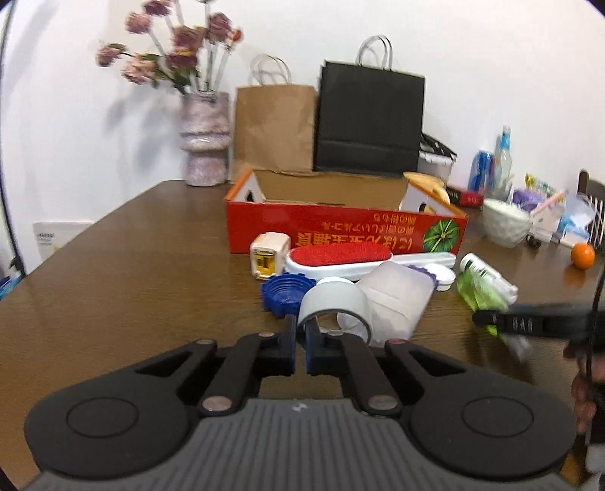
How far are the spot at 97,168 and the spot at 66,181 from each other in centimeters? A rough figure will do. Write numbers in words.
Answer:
Nineteen centimetres.
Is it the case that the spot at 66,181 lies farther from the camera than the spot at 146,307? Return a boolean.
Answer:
True
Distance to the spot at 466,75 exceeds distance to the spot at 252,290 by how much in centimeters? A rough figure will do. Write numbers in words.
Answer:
Thirty-two centimetres.
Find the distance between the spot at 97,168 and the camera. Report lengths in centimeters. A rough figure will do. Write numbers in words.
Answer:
Seventy-five centimetres.
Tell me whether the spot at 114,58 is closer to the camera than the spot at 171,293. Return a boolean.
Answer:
False
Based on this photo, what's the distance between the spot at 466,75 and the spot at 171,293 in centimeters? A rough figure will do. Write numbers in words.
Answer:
Ninety-three centimetres.
